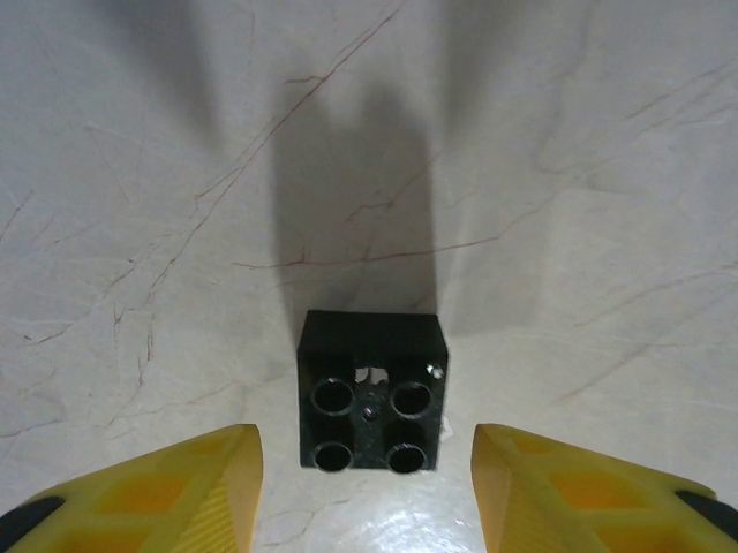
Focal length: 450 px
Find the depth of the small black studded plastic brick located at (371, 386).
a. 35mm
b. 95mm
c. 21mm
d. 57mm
b
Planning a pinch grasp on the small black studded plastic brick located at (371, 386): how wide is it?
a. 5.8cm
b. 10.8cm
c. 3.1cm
c
